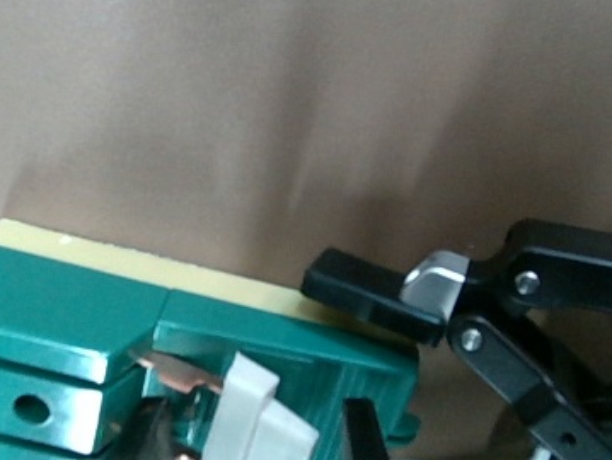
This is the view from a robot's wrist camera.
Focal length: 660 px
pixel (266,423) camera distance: 0.156 metres.
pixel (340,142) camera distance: 0.171 metres.
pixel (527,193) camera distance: 0.176 metres.
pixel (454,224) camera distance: 0.180 metres.
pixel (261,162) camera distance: 0.174 metres.
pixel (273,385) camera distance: 0.156 metres.
